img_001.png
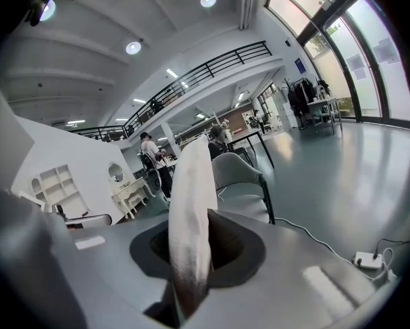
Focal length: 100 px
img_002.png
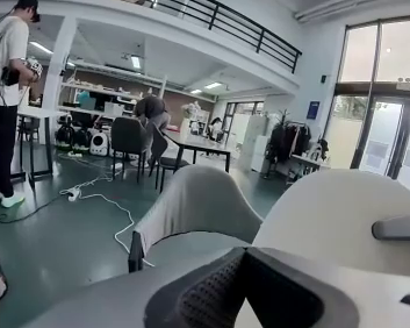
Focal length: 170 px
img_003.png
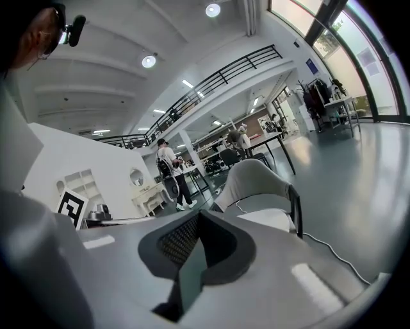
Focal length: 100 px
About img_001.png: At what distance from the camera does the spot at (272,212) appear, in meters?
0.50 m.

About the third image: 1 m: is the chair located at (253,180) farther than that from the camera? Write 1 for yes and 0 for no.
0

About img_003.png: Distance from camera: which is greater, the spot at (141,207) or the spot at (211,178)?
The spot at (211,178).

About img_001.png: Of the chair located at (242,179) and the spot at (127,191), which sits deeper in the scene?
The spot at (127,191).

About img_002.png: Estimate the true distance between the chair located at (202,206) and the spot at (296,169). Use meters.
3.21 m.

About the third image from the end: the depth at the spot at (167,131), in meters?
3.98 m.

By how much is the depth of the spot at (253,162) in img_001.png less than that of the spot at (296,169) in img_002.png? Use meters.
0.99 m.

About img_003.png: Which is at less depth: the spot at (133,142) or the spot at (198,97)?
The spot at (198,97).

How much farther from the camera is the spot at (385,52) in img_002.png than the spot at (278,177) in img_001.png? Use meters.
0.74 m.

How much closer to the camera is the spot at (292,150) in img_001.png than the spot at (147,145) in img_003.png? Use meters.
3.65 m.

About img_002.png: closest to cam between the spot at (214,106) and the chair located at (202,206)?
The chair located at (202,206).

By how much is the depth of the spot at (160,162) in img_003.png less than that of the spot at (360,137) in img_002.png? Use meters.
0.75 m.

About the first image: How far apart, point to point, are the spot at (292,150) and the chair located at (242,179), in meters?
2.01 m.

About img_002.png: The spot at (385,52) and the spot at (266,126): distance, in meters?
3.48 m.

